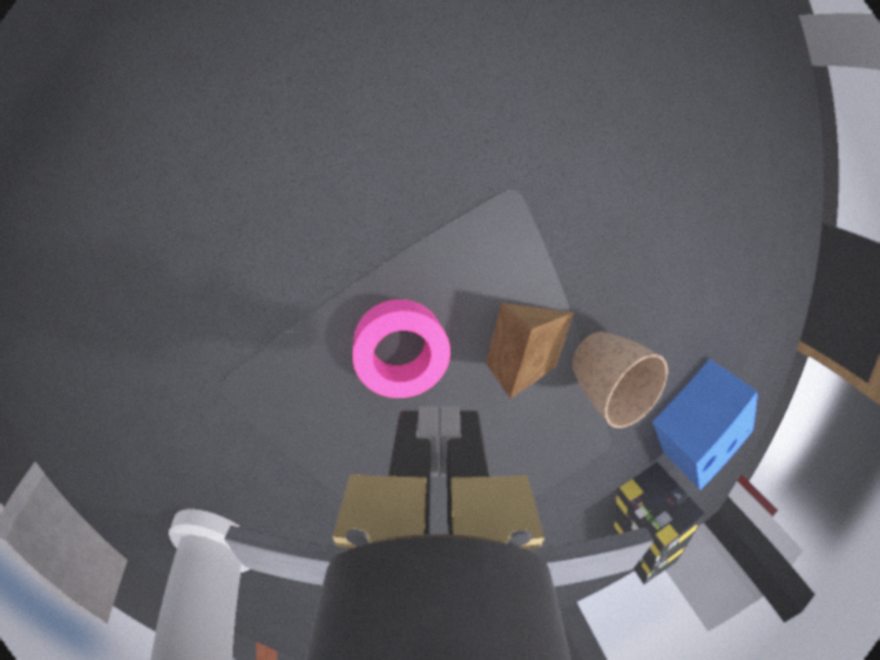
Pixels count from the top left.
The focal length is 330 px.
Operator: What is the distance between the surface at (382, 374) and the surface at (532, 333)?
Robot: 8.4 centimeters
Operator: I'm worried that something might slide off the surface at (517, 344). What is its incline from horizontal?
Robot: 90°
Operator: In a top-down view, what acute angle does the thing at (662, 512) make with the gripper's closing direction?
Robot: 68°
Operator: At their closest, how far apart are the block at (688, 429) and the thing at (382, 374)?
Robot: 26.0 centimeters
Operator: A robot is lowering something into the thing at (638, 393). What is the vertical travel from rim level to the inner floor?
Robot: 4.4 centimeters
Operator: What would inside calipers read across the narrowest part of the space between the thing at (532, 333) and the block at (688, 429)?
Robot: 17.4 centimeters
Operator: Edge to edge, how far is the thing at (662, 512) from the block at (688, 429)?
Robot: 1.4 centimeters
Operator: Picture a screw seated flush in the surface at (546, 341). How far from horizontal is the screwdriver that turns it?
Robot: 54°
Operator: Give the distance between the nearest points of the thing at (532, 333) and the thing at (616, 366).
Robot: 1.3 centimeters
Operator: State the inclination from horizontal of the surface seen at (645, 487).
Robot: 90°
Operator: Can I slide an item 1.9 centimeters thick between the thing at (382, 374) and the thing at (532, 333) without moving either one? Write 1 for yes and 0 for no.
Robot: 1
